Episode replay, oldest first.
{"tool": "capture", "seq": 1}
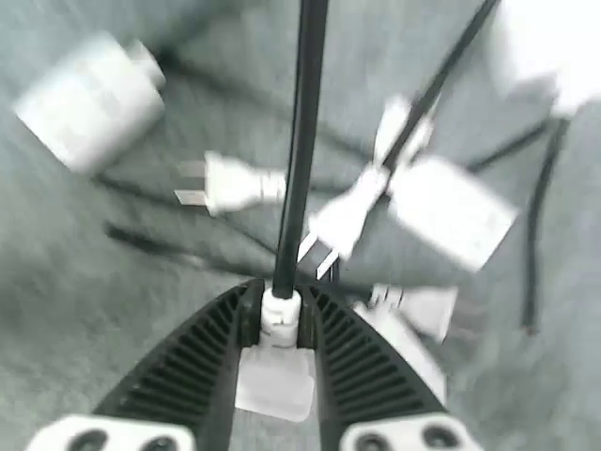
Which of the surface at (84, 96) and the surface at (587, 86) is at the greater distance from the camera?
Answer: surface at (587, 86)
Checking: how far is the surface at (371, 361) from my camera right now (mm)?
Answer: 95
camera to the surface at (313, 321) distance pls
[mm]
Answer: 115
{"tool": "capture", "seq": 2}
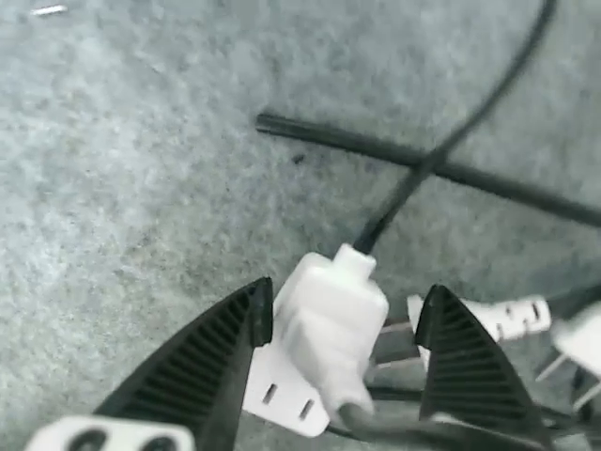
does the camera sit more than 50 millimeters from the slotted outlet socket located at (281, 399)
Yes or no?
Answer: Yes.
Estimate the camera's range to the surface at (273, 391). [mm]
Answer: 133
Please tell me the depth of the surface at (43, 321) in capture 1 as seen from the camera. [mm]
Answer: 194
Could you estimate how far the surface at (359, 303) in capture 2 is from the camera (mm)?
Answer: 114
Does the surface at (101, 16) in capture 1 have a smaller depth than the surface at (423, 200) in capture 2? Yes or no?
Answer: No.
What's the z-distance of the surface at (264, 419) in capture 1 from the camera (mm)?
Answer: 203
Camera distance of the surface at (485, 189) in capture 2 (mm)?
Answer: 127
